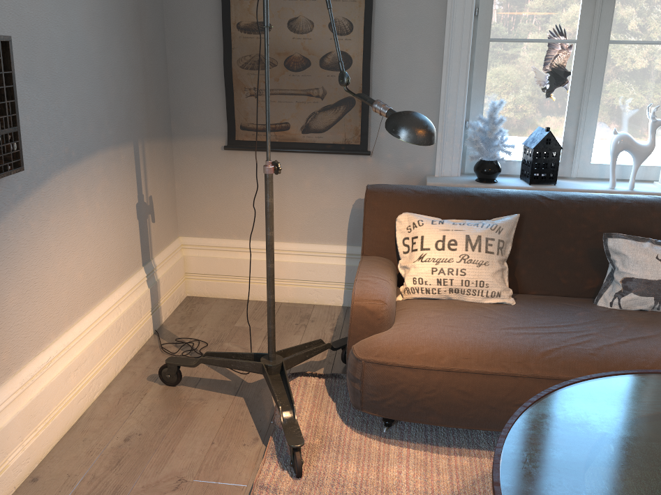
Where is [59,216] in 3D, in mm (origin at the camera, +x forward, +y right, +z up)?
(2329, -1019, 117)

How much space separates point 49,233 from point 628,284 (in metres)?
2.24

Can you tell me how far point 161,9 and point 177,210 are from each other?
107cm

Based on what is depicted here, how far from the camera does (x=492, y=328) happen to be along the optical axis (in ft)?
7.56

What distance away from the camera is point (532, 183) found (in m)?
3.08

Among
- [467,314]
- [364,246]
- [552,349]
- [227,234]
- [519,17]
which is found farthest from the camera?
[227,234]

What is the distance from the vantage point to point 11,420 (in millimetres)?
2033

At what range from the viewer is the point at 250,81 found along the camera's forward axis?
3.21m

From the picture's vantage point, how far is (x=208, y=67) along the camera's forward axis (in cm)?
325

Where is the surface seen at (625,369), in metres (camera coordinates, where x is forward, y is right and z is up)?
(2.11, 1.01, -0.42)

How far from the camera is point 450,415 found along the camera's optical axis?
219 centimetres

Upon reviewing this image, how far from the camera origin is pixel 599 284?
105 inches

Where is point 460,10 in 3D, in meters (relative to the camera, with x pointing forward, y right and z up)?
(2.99, 0.63, 1.15)

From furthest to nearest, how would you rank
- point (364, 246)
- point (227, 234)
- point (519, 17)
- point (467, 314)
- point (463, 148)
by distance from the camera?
1. point (227, 234)
2. point (463, 148)
3. point (519, 17)
4. point (364, 246)
5. point (467, 314)

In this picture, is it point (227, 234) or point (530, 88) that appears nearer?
point (530, 88)

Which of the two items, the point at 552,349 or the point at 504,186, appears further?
the point at 504,186

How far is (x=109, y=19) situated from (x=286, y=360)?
1.62m

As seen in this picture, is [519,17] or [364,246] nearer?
[364,246]

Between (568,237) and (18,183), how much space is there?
2155mm

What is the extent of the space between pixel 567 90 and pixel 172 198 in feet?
7.09

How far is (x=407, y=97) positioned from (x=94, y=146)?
1.54 m

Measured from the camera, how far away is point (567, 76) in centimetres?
309

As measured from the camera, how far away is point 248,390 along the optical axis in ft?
8.80
